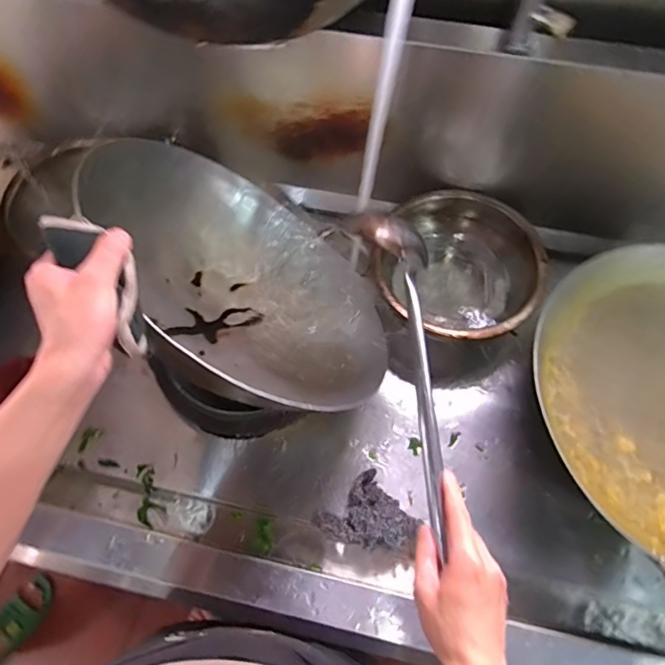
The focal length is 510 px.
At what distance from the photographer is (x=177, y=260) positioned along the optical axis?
2.735ft

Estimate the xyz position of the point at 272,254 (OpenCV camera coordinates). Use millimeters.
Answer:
(-111, -144, 942)

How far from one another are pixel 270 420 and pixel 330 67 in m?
0.578

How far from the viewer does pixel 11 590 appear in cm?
140.9

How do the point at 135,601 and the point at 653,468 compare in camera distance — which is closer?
the point at 653,468

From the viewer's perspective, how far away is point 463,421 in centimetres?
86.5

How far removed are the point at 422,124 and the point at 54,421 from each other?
0.893 m

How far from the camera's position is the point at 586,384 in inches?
30.62

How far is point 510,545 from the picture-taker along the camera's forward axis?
781 mm

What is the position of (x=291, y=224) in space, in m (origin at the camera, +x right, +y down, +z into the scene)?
(-0.077, -0.202, 0.950)

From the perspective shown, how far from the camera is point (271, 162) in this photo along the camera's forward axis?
1.004 metres

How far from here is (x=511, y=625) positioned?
711 millimetres

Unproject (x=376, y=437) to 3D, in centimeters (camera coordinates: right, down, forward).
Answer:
(7.5, 17.7, 85.6)

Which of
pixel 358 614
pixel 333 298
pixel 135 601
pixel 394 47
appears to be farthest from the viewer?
pixel 135 601

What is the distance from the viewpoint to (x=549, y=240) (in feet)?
3.096

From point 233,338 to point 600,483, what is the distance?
0.584 meters

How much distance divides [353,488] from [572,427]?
13.42 inches

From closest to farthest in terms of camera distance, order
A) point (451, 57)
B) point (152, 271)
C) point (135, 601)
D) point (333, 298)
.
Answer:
point (152, 271) → point (333, 298) → point (451, 57) → point (135, 601)

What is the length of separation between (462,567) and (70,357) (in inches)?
15.29

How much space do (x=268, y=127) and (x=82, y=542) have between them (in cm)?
73.5

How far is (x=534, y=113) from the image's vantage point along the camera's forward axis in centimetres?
107.0

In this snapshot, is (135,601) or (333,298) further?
(135,601)

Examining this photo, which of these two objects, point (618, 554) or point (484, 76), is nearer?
point (618, 554)
